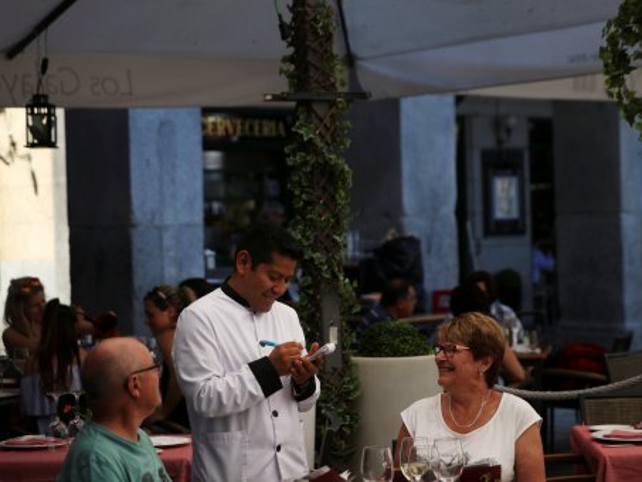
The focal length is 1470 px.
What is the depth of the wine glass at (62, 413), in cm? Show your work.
Edge pixels: (73, 393), (59, 438)
Physical size ≈ 20.8 cm
Apparent size = √((73 - 59)² + (438 - 393)²) = 47 px
Distance from the camera = focal length × physical size / apparent size = 1470 × 20.8 / 47 = 650.6 cm
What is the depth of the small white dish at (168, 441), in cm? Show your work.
Edge pixels: (151, 441), (191, 440)
Physical size ≈ 17.2 cm
Apparent size = √((191 - 151)² + (441 - 440)²) = 40 px
Distance from the camera = focal length × physical size / apparent size = 1470 × 17.2 / 40 = 632.1 cm
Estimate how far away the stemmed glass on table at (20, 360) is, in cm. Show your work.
Edge pixels: (21, 348), (21, 376)
Physical size ≈ 17.6 cm
Apparent size = 376 - 348 = 28 px
Distance from the camera = focal length × physical size / apparent size = 1470 × 17.6 / 28 = 924.0 cm
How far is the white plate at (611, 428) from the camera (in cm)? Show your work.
Edge pixels: (589, 428), (633, 427)
Physical size ≈ 20.3 cm
Apparent size = √((633 - 589)² + (428 - 427)²) = 44 px
Distance from the camera = focal length × physical size / apparent size = 1470 × 20.3 / 44 = 678.2 cm
